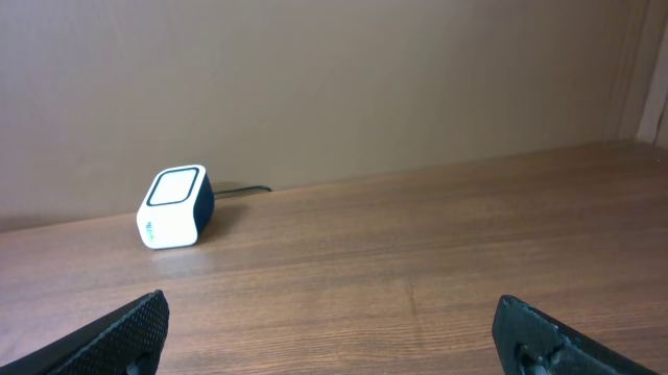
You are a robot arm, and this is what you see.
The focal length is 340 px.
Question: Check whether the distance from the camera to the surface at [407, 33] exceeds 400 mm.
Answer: Yes.

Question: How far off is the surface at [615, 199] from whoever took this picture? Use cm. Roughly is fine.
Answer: The depth is 44 cm.

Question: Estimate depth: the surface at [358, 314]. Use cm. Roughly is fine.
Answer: About 34 cm from the camera.

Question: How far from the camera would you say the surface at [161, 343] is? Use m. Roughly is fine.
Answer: 0.09 m.

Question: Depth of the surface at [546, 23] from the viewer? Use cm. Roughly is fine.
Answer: The surface at [546, 23] sits about 53 cm away.

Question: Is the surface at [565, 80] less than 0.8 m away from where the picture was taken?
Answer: Yes.

